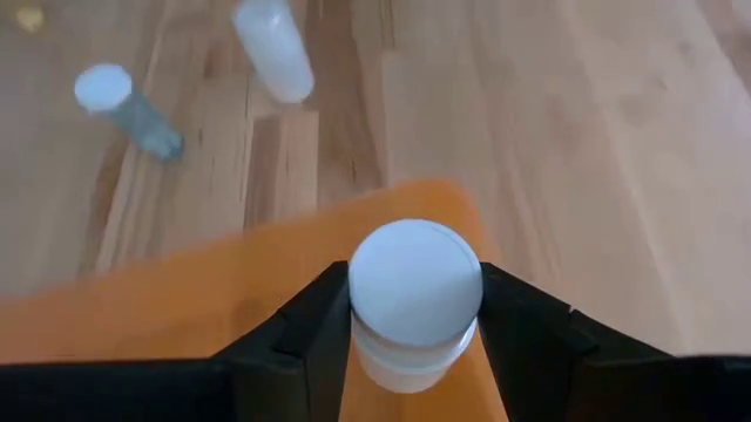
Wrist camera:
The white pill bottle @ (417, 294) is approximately 3.1 centimetres in width.
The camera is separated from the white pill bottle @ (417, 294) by 9.4 centimetres.
